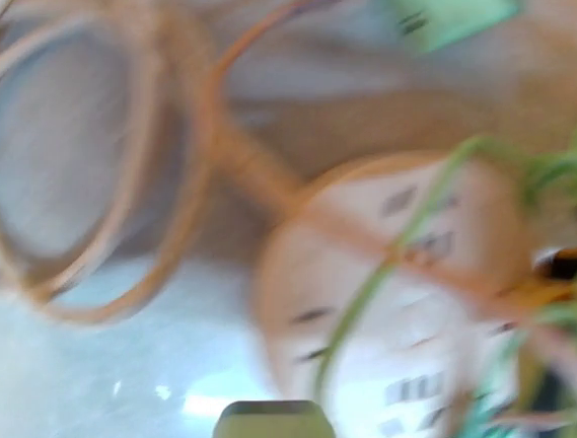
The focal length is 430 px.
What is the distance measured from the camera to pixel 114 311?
5.63 inches

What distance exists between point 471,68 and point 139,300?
15.0 cm

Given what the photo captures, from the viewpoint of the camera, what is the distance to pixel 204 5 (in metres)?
0.13

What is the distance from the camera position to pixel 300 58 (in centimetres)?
13.8

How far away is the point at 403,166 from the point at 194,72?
7.5cm

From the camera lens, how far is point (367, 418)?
0.401ft

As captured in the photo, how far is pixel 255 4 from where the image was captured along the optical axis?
0.441 ft

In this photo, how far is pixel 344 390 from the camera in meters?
0.12

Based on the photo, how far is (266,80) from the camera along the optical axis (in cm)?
13.8

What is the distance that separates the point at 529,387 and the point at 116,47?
0.17m

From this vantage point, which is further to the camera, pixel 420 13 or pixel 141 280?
pixel 141 280

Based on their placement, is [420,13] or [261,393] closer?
[420,13]

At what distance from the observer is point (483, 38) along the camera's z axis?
0.14 m

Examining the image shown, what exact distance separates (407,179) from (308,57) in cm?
5.4

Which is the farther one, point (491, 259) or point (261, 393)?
point (261, 393)

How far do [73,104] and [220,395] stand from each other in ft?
0.39

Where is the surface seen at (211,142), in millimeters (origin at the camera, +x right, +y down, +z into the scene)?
(-25, -26, 139)

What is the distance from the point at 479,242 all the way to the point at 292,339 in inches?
2.53

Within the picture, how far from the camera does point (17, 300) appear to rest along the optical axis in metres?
0.14

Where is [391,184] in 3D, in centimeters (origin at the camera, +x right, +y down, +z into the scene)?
(3.0, -1.0, 12.1)

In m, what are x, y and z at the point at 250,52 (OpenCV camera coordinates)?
(-0.012, -0.057, 0.137)
